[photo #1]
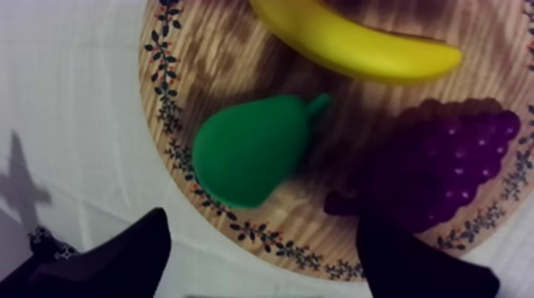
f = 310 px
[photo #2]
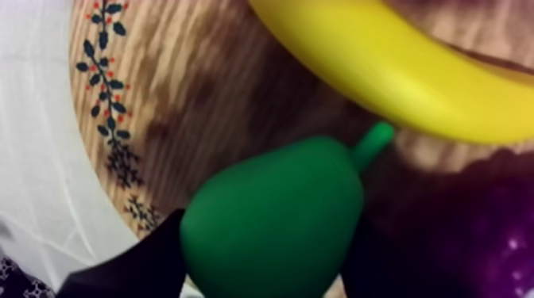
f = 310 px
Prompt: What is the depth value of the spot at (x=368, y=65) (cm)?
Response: 7.9 centimeters

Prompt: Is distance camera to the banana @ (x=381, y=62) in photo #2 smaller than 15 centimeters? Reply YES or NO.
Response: YES

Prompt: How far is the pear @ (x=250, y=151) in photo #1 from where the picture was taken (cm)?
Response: 17.0 centimeters

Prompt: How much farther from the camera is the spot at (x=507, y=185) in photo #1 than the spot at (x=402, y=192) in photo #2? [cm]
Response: 4.1 centimeters

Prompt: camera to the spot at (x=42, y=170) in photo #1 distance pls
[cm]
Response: 30.1 centimeters

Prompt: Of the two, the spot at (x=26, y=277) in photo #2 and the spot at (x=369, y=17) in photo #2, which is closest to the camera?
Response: the spot at (x=369, y=17) in photo #2

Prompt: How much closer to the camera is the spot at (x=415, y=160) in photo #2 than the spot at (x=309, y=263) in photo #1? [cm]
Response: 11.0 centimeters

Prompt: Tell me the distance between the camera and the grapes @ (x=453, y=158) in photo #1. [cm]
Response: 14.4 centimeters

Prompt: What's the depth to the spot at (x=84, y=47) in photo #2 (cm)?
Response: 11.8 centimeters

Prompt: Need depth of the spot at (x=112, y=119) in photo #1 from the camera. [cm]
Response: 24.8 centimeters

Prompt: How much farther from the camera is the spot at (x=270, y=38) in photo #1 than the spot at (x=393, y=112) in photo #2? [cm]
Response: 11.0 centimeters

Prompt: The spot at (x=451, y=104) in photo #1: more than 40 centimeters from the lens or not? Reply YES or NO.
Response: NO

